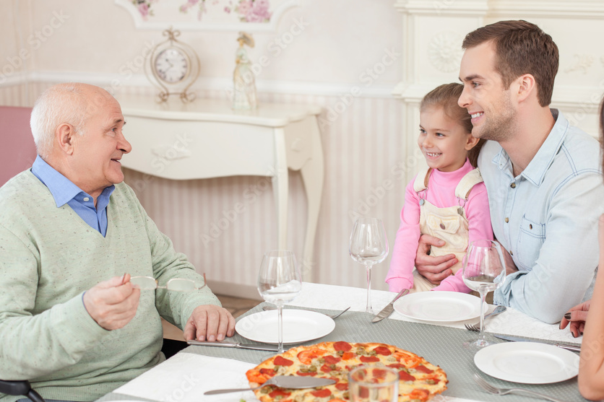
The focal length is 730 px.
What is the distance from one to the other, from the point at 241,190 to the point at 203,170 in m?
0.51

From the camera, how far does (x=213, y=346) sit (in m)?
1.42

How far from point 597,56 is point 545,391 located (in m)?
1.86

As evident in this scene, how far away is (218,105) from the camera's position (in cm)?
347

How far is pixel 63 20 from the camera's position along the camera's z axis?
4024 mm

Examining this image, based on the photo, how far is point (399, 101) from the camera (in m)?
3.28

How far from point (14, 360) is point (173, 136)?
6.63 ft

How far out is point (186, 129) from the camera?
3258mm

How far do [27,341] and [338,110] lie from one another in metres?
2.31

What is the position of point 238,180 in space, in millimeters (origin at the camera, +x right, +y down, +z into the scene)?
(-323, -103, 3724)

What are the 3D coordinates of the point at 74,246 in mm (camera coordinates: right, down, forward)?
(-487, 98, 1562)

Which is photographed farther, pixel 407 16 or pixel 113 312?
pixel 407 16

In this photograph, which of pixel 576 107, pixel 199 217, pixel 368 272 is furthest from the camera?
pixel 199 217

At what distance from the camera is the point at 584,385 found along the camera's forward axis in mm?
1176

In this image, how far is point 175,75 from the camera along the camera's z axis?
362cm

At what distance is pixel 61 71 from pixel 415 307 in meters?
3.12

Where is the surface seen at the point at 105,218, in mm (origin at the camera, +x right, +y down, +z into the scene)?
(-450, 40, 1673)

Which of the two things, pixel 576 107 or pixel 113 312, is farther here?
pixel 576 107

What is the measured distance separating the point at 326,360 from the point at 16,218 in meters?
0.70

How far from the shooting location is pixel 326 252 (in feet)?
11.9

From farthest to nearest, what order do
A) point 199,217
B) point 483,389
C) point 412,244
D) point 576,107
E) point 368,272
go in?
1. point 199,217
2. point 576,107
3. point 412,244
4. point 368,272
5. point 483,389

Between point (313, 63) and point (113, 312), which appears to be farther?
point (313, 63)

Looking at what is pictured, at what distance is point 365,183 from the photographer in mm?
3445
